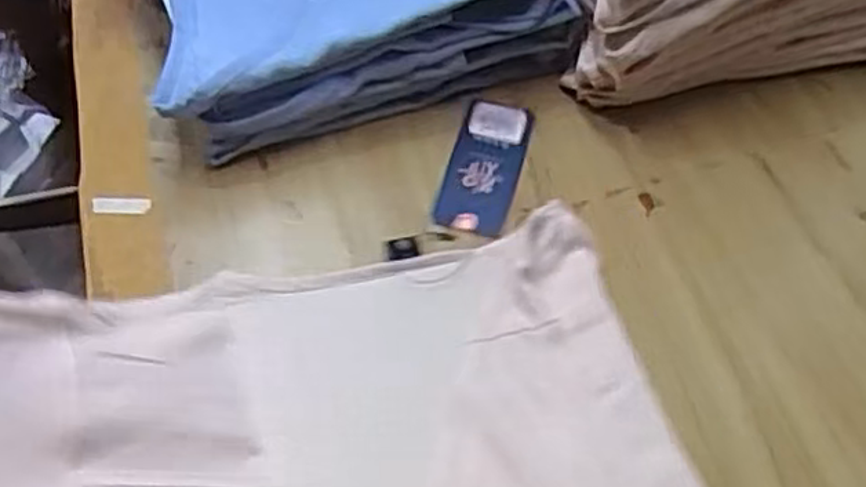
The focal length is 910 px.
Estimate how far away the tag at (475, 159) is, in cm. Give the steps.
Edge pixels: (502, 103), (462, 233)
True span: about 8.9 cm
Span in the image = sqrt((502 - 462)^2 + (233 - 103)^2) = 136 px
Depth = focal length * true span / span in the image = 910 * 8.9 / 136 = 59.6 cm
